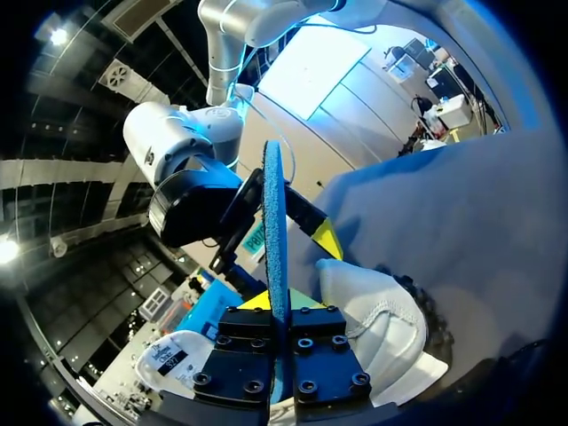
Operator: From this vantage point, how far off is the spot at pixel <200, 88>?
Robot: 422.2 centimeters
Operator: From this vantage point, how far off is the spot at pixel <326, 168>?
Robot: 202.5 centimeters
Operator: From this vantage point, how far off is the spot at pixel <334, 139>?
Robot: 196.3 centimeters
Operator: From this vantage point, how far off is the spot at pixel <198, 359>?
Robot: 11.8 centimeters
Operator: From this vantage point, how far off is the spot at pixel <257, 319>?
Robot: 7.3 centimeters
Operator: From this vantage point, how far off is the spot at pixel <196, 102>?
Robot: 456.4 centimeters
